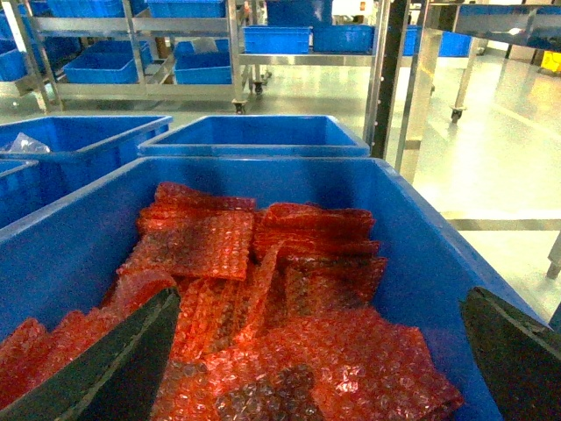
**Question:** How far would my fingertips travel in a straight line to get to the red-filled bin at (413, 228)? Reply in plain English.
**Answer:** The fingertips are 246 mm from the red-filled bin at (413, 228).

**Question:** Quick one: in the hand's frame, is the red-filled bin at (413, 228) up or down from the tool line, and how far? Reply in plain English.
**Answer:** The TCP, moving up or down in the end effector's frame to center on the red-filled bin at (413, 228), needs to go 99 mm down.

